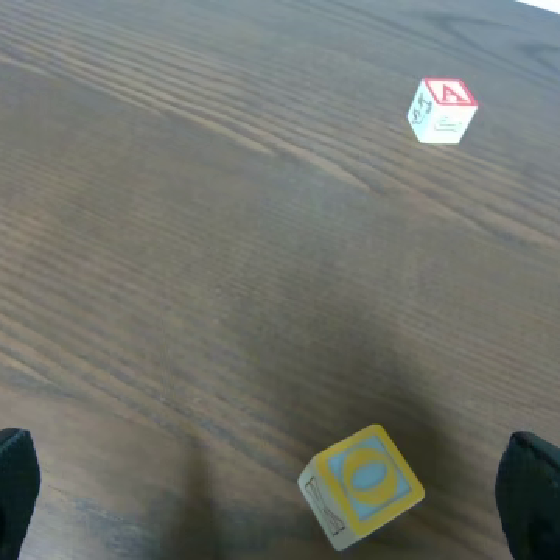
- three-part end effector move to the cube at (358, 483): 1.3 inches right, 2.5 inches down and 2.1 inches forward
